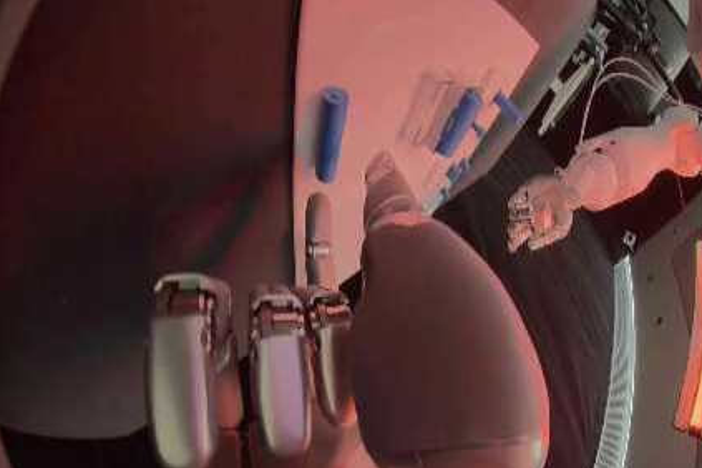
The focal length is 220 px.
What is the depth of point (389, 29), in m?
0.101
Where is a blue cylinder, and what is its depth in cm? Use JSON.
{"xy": [334, 98], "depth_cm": 10.3}
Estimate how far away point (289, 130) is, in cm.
11.6
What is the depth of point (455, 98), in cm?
16.5
